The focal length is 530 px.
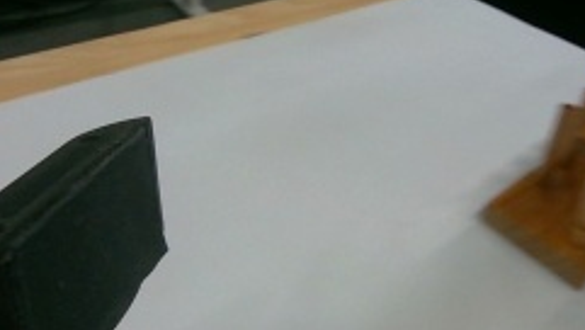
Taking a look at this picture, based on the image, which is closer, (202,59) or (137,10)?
(202,59)

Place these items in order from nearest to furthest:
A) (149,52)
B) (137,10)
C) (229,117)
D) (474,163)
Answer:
(474,163) → (229,117) → (149,52) → (137,10)

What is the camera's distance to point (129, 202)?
0.085 m

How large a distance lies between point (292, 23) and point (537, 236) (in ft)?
1.145

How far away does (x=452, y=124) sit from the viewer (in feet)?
1.266

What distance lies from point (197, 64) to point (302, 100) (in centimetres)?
9.6

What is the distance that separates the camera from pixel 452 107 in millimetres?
405

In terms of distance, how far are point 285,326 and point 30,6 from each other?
1914 mm

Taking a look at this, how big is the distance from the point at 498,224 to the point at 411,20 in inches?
11.60

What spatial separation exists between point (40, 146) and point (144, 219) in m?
0.290

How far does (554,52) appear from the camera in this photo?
493 mm

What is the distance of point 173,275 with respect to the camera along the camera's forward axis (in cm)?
27.5

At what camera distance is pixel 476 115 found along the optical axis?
0.399 meters

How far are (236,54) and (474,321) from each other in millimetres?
291

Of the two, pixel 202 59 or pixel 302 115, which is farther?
pixel 202 59

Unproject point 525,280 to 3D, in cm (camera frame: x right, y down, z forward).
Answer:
(12.6, 6.3, 27.7)

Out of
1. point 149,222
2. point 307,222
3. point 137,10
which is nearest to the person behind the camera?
point 149,222

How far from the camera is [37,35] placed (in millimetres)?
1687

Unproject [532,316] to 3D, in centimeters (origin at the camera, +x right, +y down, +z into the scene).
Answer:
(12.2, 7.7, 26.1)

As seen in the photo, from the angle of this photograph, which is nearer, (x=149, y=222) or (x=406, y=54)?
(x=149, y=222)

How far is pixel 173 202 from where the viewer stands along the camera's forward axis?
31.3 cm

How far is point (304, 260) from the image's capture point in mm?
284

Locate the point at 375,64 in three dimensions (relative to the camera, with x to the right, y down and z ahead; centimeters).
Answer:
(7.3, -8.8, 45.1)
